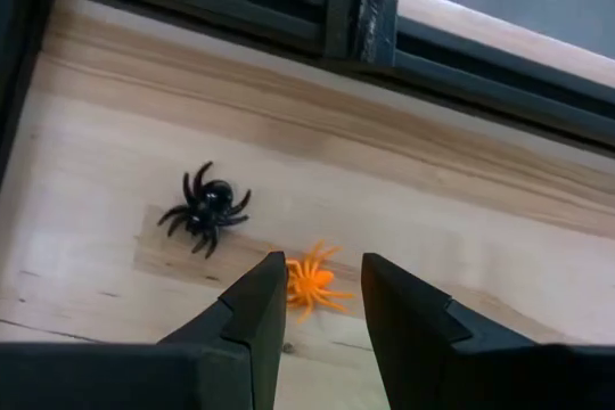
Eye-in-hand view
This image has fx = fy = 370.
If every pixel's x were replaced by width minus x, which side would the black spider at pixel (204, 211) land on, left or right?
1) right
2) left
1
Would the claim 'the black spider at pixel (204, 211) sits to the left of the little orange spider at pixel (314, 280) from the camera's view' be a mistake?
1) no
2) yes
1
